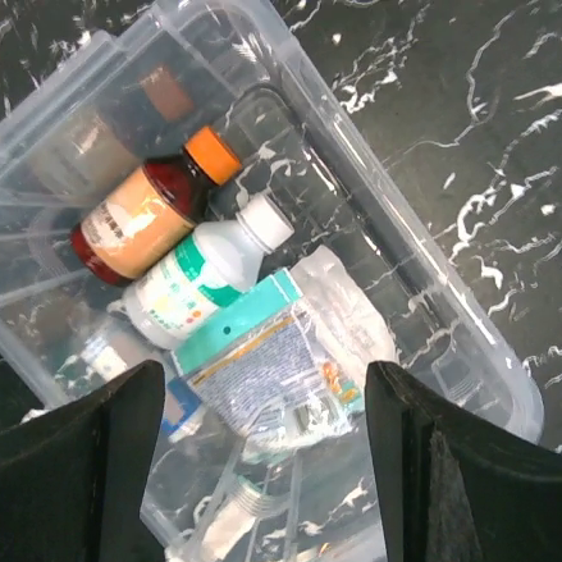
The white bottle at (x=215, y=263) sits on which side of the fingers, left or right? left
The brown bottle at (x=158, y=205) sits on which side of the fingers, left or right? left
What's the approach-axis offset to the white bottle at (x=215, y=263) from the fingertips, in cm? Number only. 10.8
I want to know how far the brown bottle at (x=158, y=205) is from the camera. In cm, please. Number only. 26.3
